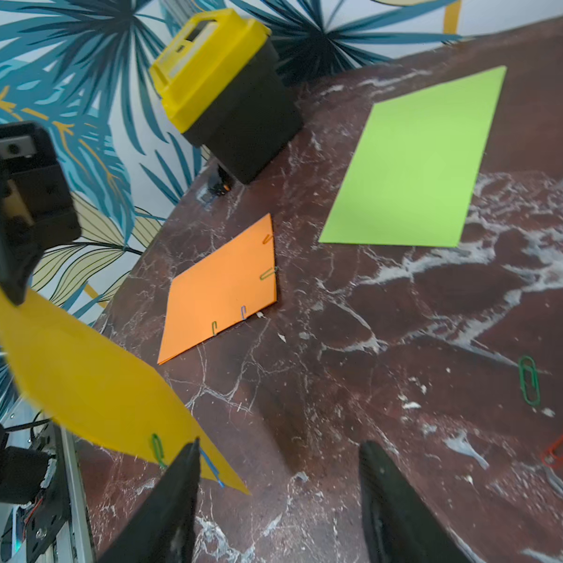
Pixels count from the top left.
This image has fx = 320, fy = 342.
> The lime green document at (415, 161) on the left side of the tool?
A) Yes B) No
B)
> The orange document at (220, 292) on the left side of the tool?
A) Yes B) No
A)
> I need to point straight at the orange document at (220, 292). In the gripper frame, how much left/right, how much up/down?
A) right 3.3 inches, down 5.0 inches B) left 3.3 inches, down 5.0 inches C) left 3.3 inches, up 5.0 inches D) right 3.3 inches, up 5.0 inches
B)
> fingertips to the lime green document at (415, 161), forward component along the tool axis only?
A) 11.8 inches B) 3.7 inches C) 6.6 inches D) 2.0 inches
A)
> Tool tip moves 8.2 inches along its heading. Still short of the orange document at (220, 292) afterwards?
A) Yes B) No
A)
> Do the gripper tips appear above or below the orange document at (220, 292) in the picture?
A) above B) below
B)
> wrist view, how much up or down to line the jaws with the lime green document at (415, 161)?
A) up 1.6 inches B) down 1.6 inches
A)
